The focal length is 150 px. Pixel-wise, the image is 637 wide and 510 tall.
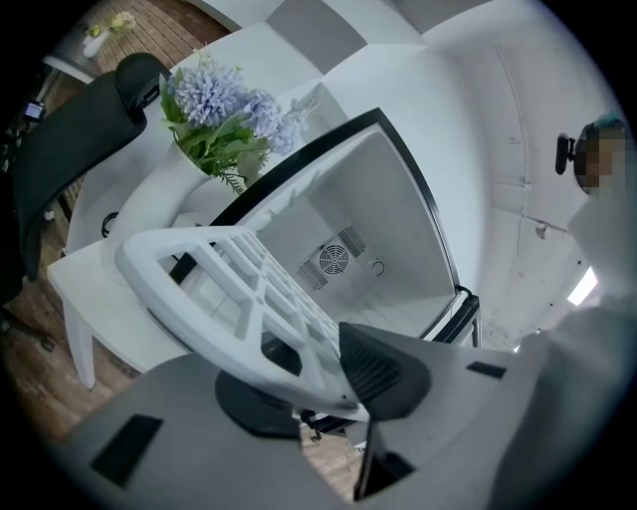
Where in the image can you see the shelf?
(239, 290)

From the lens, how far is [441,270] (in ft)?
0.82

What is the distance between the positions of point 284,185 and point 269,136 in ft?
0.17

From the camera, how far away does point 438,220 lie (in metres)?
0.20

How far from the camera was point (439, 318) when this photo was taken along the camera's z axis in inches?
10.04

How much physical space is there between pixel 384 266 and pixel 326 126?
23.22 inches

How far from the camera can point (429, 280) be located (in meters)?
0.30

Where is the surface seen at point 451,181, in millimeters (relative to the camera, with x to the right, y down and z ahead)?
(780, -420, 662)

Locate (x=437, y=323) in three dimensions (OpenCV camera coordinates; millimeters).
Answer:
(251, 149, 252)

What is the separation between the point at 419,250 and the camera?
10.86 inches

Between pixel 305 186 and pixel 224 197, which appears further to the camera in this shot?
pixel 224 197

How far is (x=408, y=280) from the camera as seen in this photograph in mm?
377

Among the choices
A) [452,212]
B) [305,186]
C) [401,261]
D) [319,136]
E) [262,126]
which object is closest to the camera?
[262,126]

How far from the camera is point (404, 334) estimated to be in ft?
0.93

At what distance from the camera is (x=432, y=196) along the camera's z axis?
19.4cm

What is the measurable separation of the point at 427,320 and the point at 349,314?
0.734 feet

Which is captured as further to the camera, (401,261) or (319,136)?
(401,261)

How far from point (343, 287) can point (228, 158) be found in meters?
0.40
